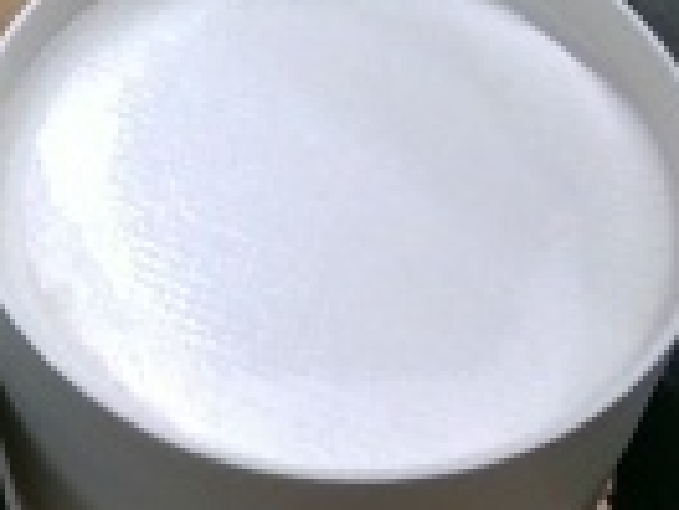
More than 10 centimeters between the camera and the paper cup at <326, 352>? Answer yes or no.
no

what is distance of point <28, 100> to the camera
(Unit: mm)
87 millimeters

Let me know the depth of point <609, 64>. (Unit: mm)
94 millimeters

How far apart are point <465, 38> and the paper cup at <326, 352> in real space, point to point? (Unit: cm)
3.2 centimeters

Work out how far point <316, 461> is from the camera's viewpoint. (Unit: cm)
7.4 centimeters

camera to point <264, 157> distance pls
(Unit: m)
0.087 meters

